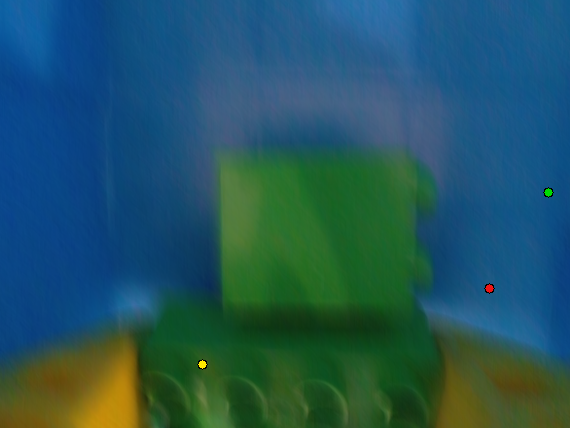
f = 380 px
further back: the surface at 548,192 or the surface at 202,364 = surface at 548,192
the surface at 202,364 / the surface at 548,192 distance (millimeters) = 97
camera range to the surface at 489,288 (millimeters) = 106
